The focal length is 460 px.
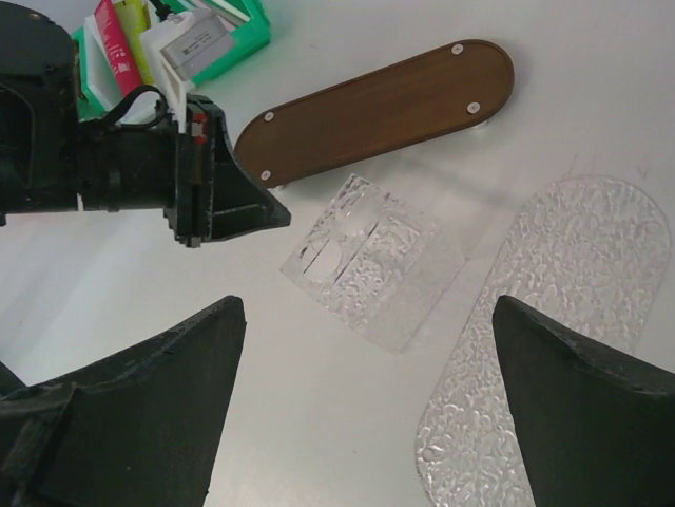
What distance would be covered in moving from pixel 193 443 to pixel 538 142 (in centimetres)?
38.7

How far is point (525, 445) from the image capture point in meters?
0.117

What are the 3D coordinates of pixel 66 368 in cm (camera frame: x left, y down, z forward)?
(31.6, 13.4, 55.6)

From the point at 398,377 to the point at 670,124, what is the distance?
0.308 metres

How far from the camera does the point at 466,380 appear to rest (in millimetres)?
352

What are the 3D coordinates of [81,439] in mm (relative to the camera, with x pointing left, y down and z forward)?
(37, 27, 69)

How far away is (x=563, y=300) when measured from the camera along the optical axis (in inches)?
13.45

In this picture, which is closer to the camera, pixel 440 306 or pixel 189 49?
pixel 189 49

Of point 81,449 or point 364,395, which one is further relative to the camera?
point 364,395

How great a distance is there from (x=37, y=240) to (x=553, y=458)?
748 mm

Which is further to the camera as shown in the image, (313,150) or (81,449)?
(313,150)

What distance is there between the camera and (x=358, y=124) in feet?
1.514

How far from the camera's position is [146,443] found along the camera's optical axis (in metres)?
0.087

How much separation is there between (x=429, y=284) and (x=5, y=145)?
1.000 feet

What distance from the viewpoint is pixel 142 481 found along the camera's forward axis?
0.283 ft

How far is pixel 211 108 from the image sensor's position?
31.5 cm

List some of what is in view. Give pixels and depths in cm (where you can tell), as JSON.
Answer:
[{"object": "brown wooden oval tray", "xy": [387, 106], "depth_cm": 45.3}, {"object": "clear textured oval tray", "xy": [566, 296]}, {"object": "clear textured rectangular holder", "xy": [371, 259]}]

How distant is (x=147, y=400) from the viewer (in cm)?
8.7
